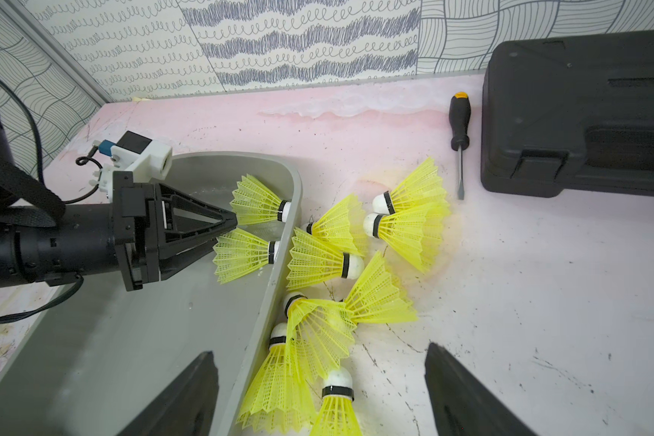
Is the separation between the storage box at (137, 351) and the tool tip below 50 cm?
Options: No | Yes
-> Yes
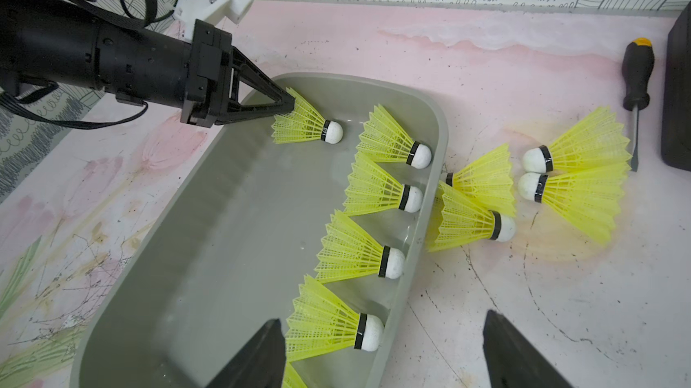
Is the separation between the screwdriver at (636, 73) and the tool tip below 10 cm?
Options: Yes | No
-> No
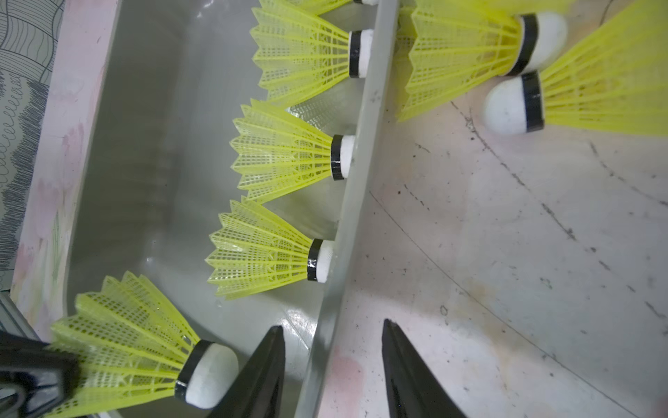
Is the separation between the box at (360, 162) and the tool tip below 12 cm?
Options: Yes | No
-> Yes
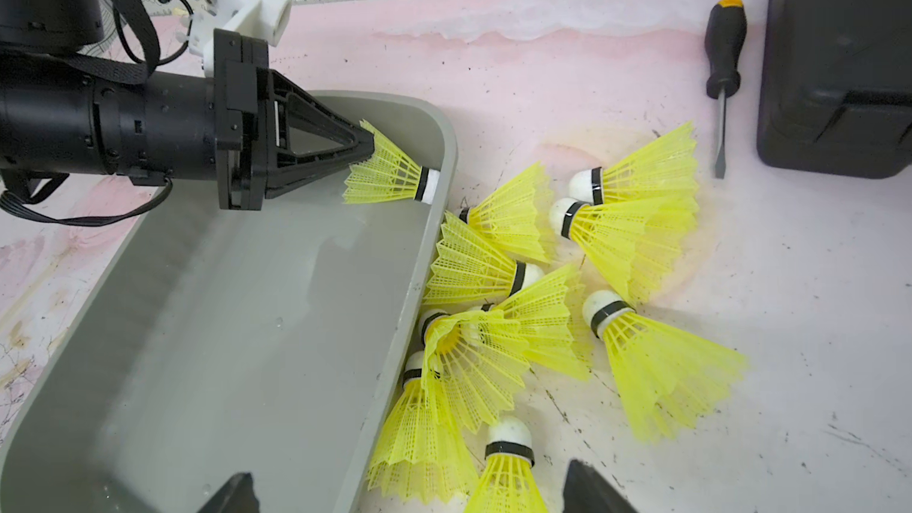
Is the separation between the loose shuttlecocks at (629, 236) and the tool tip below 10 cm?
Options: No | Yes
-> No
